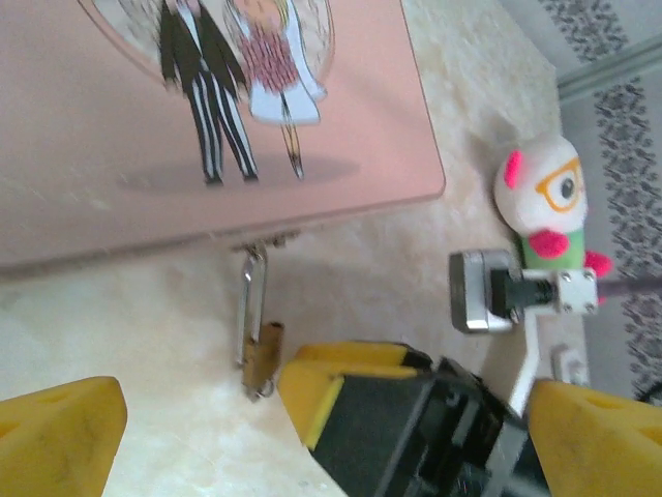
The camera's distance to pixel x=551, y=114 is greater than its distance to the pink tin seen at x=93, y=136 by 0.552 meters.
Comparing pixel x=348, y=352 and pixel x=342, y=118, the more distant object is pixel x=348, y=352.
In the comparison between pixel x=547, y=297 and pixel x=353, y=351, the closer to the camera is pixel x=547, y=297.
